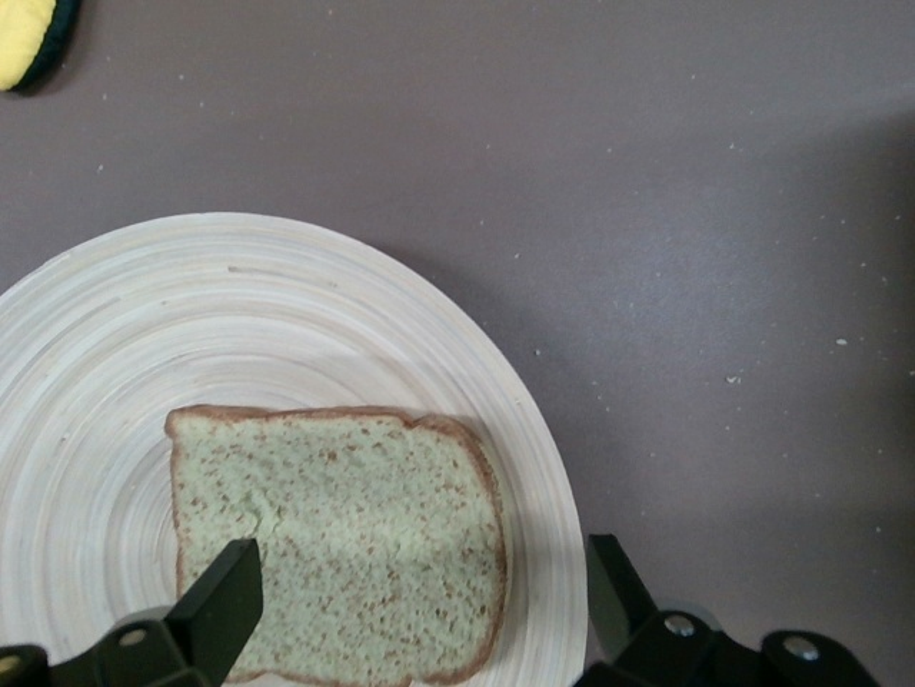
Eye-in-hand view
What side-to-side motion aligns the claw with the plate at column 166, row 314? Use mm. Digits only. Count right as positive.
-118

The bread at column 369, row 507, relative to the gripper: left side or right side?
left

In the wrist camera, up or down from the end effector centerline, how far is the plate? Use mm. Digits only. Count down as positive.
-64

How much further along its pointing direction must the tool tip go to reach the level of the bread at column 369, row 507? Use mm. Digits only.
49

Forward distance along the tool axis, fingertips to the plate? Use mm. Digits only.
87

